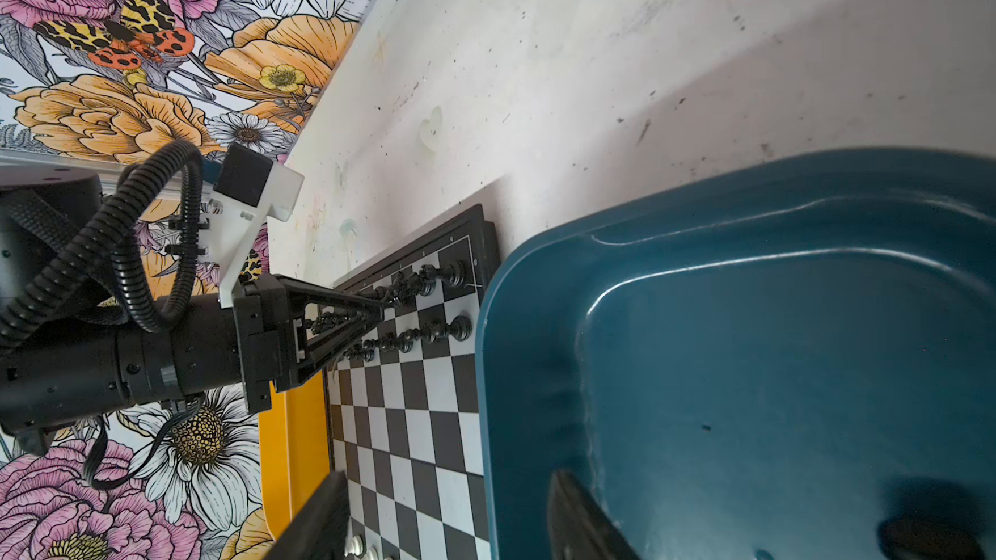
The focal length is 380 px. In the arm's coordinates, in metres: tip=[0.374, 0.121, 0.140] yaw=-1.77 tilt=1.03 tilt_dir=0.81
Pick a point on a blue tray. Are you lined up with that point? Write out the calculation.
Blue tray: at (739, 344)
Where the gripper would land if lowered straight down: (671, 399)
Offset right in the picture ≈ 0.024 m
Offset up in the picture ≈ 0.026 m
Picture right, in the arm's axes = (cos(yaw), sin(yaw)) = (cos(-1.77), sin(-1.77)) = (-0.198, -0.980)
Picture up, in the arm's axes = (-sin(yaw), cos(yaw)) = (0.980, -0.198)
Move = offset right × picture right + offset up × picture up = 0.024 × (-0.198, -0.980) + 0.026 × (0.980, -0.198) = (0.021, -0.029) m
New position = tip + move = (0.374, 0.121) + (0.021, -0.029) = (0.395, 0.092) m
Length of the move = √(0.021² + (-0.029)²) = 0.036 m
Lined up (within 0.02 m)? 0.036 ≥ 0.02, so no
